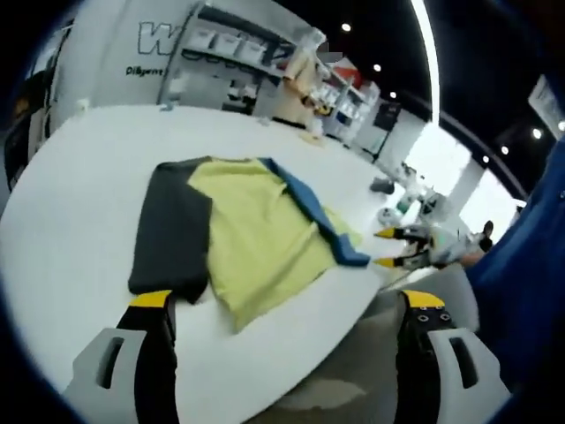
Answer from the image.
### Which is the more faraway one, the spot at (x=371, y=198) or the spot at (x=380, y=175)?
The spot at (x=380, y=175)

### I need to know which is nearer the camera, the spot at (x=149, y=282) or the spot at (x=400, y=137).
The spot at (x=149, y=282)

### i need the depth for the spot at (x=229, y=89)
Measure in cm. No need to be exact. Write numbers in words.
Two hundred seven centimetres

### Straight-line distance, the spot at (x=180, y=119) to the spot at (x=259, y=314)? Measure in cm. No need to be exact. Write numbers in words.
Seventy-nine centimetres

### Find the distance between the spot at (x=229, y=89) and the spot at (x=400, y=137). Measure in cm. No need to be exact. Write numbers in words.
Four hundred seventy-eight centimetres

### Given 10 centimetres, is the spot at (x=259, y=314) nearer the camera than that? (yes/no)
No

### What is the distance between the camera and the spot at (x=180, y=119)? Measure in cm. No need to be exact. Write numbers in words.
Sixty-three centimetres

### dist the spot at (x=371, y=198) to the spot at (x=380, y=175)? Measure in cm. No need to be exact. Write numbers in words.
Ninety-one centimetres

